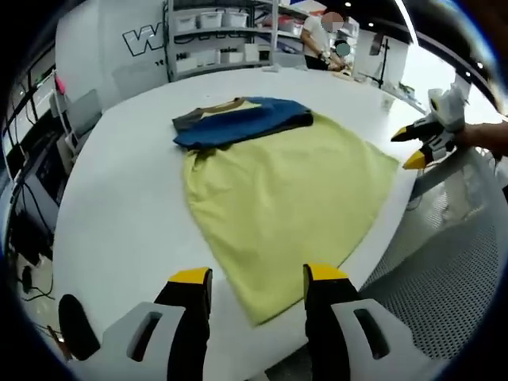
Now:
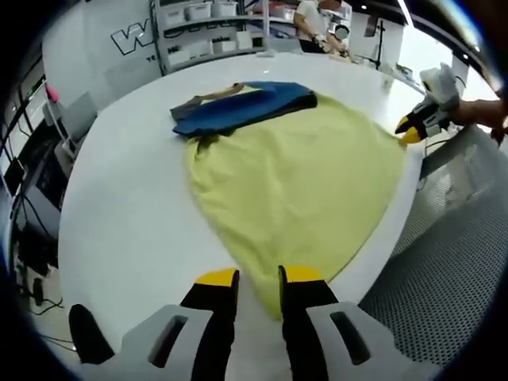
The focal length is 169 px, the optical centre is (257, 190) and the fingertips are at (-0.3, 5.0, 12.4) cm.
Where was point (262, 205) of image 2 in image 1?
[251, 217]
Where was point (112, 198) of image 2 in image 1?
[110, 198]
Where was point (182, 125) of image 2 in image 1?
[183, 136]
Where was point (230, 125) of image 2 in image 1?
[227, 140]
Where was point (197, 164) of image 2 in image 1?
[193, 175]
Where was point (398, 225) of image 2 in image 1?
[385, 241]
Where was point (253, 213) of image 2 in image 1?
[243, 224]
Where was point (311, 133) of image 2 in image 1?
[304, 151]
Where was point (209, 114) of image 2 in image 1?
[208, 128]
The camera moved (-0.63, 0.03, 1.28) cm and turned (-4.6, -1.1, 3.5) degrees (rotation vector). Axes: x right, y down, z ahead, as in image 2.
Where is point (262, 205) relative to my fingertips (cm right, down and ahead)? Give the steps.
Match in image 1: (251, 217)
Lens distortion: small
Corrected for the turn = (251, 217) rotated by (4.6, 1.1, -3.5) degrees = (256, 203)
Parallax in x = 256 - 262 = -6 px, too small to triangulate
Depth ≈ 16.6 cm
Right of the camera = (x - centre x) × depth / focal length = (262 - 257) × 16.6 / 169 = 0.5 cm
Down from the camera = (y - centre y) × depth / focal length = (205 - 190) × 16.6 / 169 = 1.5 cm
Offset = (right, down, depth) - fingertips = (0.5, 1.5, 16.6) - (-0.3, 5.0, 12.4) = (0.8, -3.5, 4.2) cm
Would the fingertips close on that exact spot? no
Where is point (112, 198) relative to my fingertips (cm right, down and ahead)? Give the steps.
Match in image 1: (110, 198)
Lens distortion: too large to triangulate
Depth ≈ 18.3 cm
Right of the camera ≈ -21.6 cm
Down from the camera ≈ 1.1 cm
Offset = (right, down, depth) - fingertips = (-21.6, 1.1, 18.3) - (-0.3, 5.0, 12.4) = (-21.3, -3.9, 5.9) cm
Would the fingertips close on that exact spot? no
